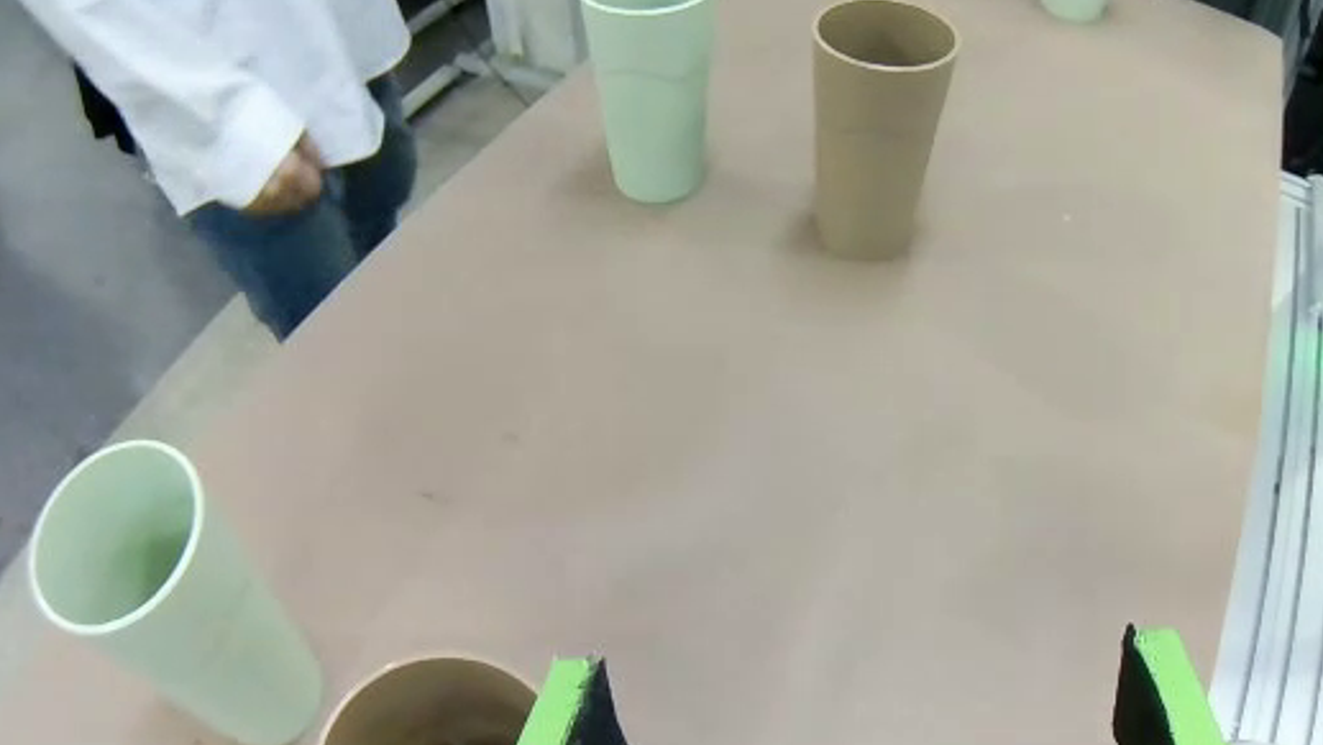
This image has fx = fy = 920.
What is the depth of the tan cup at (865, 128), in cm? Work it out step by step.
Physical size ≈ 7.2 cm
Endpoints: (817, 128), (935, 128)
Size in the image = 935 - 817 = 118 px
Distance from the camera = focal length · physical size / size in the image = 920 · 7.2 / 118 = 56.1 cm
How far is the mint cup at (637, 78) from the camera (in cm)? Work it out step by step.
Physical size ≈ 7.4 cm
Endpoints: (594, 78), (707, 78)
Size in the image = 707 - 594 = 113 px
Distance from the camera = focal length · physical size / size in the image = 920 · 7.4 / 113 = 60.2 cm
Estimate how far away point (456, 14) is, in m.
2.56
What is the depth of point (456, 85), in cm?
235.6
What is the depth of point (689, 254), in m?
0.62
